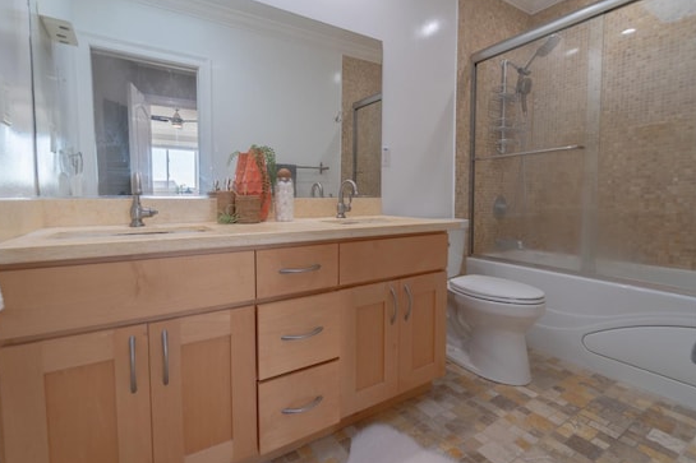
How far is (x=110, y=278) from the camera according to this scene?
78 centimetres

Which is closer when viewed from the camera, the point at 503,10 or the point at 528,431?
the point at 528,431

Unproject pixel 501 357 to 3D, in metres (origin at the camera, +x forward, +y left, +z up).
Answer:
(1.73, -0.76, -0.63)

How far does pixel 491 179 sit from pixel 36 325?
98.9 inches

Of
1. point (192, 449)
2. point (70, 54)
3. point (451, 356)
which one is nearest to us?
point (192, 449)

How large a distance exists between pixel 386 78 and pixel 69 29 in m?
1.44

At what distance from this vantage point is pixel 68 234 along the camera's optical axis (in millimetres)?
1001

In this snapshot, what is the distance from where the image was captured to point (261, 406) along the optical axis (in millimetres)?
1033

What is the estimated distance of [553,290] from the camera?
2.00m

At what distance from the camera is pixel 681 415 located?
1482mm

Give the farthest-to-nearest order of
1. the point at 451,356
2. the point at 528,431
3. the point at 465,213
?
the point at 465,213, the point at 451,356, the point at 528,431

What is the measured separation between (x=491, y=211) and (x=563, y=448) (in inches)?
60.5

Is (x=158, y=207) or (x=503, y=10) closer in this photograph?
(x=158, y=207)

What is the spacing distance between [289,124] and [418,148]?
87 cm

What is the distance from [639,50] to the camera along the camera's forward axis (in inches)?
78.4

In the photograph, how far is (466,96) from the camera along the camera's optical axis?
7.61ft

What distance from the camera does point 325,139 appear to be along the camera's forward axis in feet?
5.59

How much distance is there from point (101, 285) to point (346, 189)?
4.00ft

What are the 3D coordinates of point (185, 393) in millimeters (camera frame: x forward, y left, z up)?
(912, 453, -449)

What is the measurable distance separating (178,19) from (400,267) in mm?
1348

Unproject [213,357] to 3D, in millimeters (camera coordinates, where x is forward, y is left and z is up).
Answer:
(942, 387, -361)

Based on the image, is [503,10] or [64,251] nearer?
[64,251]

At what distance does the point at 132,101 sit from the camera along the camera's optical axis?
1.21m
